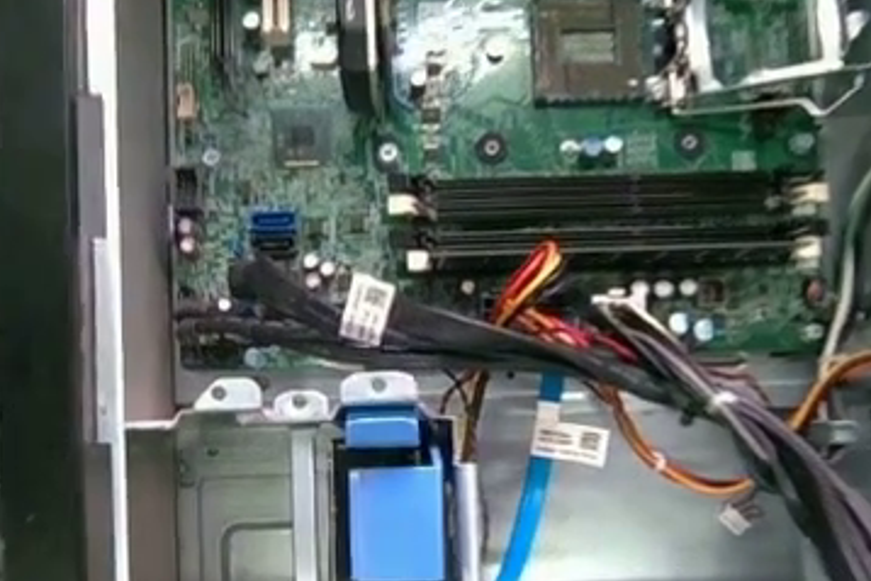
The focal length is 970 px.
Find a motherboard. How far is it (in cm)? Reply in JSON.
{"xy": [465, 18], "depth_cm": 36.4}
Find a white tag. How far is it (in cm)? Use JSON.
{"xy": [368, 307], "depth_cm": 28.7}
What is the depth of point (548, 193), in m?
0.357
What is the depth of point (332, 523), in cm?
22.1
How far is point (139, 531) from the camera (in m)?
0.312
